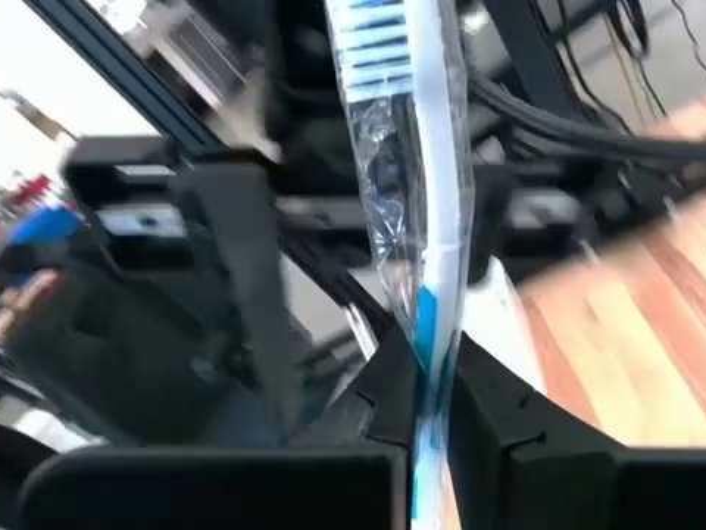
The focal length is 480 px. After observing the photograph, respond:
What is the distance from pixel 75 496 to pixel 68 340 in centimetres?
154.2

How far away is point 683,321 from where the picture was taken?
0.473 metres

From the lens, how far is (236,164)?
0.500 ft

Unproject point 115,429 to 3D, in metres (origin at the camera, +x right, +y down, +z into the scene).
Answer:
(-0.650, 0.450, 1.340)

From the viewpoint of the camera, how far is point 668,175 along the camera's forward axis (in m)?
0.585

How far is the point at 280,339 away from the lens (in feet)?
0.437

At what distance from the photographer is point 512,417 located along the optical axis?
64mm

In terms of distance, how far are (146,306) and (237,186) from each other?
4.828ft

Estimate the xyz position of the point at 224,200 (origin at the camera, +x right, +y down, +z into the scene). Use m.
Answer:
(-0.039, -0.019, 0.148)

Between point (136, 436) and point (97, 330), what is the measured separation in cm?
32.0

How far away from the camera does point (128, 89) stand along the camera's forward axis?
1.689 feet

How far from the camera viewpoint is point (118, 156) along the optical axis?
0.153 meters

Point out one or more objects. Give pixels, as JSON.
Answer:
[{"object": "blue-and-white wrapped toothbrush", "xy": [405, 177]}]

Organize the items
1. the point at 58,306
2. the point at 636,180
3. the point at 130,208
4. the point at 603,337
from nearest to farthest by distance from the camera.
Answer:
1. the point at 130,208
2. the point at 603,337
3. the point at 636,180
4. the point at 58,306

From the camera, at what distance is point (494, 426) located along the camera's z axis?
6.3 cm

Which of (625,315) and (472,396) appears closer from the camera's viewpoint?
(472,396)

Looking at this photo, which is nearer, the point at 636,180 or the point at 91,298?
the point at 636,180

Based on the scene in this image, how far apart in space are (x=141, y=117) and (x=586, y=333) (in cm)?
55.6
